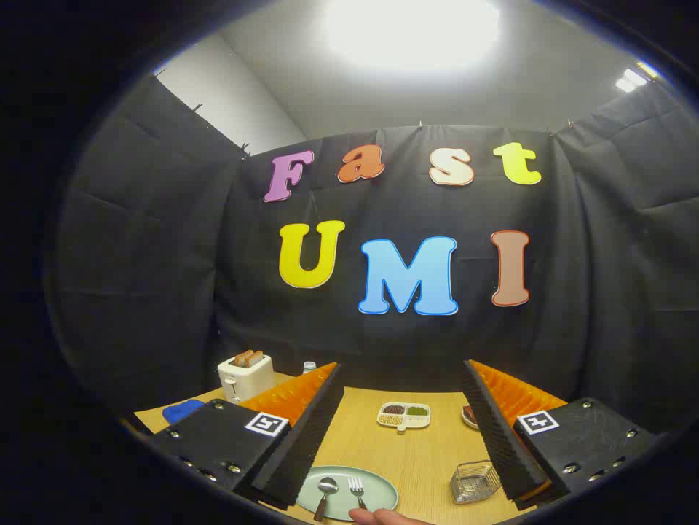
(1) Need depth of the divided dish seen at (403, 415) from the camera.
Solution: 0.50 meters.
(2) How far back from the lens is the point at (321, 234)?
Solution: 0.87 meters.
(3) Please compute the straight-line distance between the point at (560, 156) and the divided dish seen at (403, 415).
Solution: 1.16 meters.
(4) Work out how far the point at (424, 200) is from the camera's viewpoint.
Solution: 0.75 meters.
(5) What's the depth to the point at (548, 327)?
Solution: 0.53 meters.
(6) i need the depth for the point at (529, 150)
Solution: 0.62 meters.
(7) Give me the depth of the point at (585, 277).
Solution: 0.49 meters.
